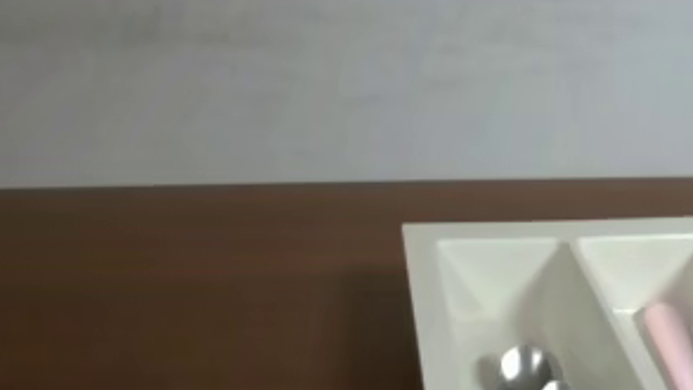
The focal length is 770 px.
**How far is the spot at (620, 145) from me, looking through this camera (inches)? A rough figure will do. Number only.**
24

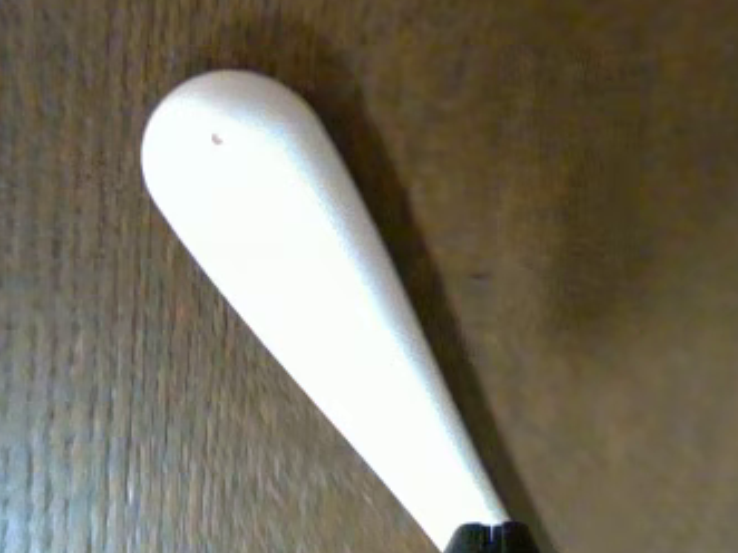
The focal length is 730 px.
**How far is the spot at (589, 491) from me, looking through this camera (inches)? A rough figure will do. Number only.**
5

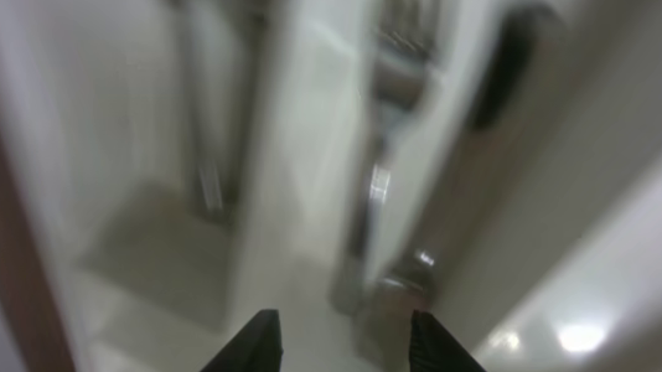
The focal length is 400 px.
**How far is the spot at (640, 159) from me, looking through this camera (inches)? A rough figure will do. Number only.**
4

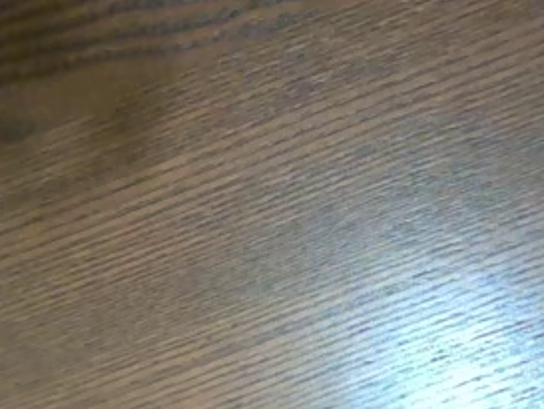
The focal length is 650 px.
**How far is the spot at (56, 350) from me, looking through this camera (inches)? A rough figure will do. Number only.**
7

